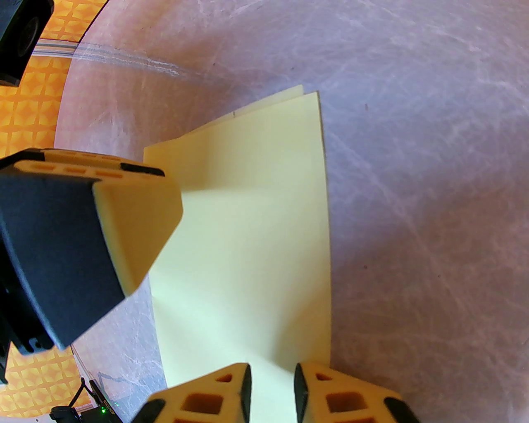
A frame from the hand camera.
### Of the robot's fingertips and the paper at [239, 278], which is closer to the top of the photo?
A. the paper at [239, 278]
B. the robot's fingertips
A. the paper at [239, 278]

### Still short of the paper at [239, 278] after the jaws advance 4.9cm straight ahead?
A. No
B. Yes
A. No

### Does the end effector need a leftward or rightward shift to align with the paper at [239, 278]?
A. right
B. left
B. left

